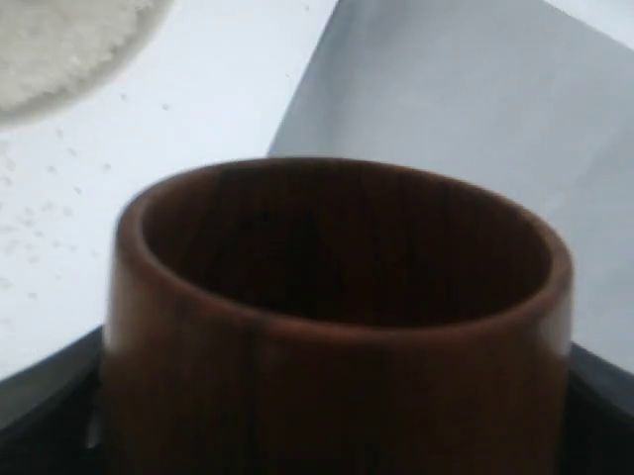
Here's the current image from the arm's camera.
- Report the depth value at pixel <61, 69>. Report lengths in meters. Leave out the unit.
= 0.160
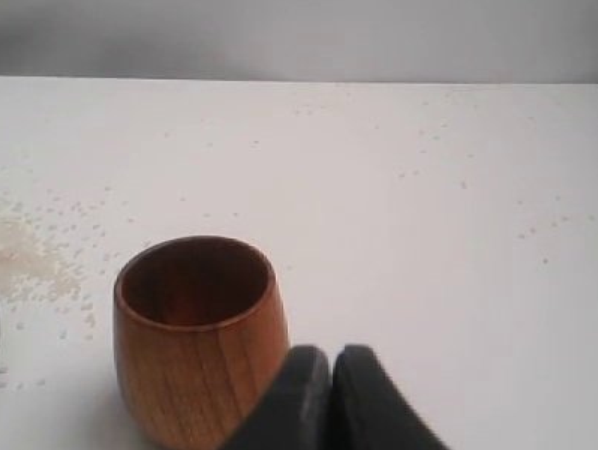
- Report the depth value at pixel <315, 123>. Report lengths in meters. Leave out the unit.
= 0.615
